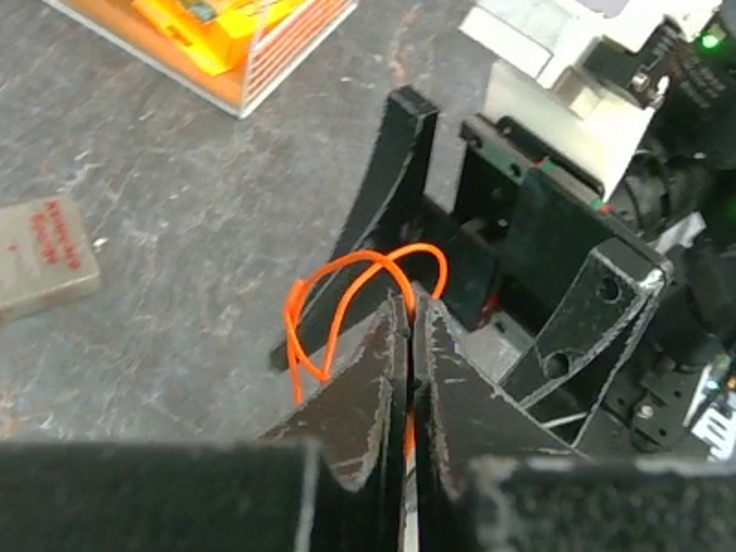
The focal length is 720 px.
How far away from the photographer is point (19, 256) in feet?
1.550

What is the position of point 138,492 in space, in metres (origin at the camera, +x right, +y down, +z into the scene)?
(-0.010, 0.010, 0.034)

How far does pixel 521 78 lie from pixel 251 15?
39.1 cm

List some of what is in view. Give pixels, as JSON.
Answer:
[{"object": "orange cable", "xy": [367, 262]}]

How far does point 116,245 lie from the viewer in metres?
0.523

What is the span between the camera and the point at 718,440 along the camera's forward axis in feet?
1.901

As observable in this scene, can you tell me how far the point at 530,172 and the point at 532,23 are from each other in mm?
55

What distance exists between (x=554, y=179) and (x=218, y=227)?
35.6 cm

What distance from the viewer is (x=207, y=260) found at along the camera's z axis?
536 mm

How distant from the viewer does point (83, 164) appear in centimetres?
54.5

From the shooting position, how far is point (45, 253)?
0.477 metres

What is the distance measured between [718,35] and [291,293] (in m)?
0.348

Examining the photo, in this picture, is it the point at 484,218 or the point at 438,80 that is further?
the point at 438,80

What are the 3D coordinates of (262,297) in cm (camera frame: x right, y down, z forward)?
(-7.6, 1.5, 53.4)

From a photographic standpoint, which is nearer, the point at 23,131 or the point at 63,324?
the point at 63,324

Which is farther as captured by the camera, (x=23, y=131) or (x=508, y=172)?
(x=23, y=131)

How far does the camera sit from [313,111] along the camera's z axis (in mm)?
629

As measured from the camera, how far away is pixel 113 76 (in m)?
0.589
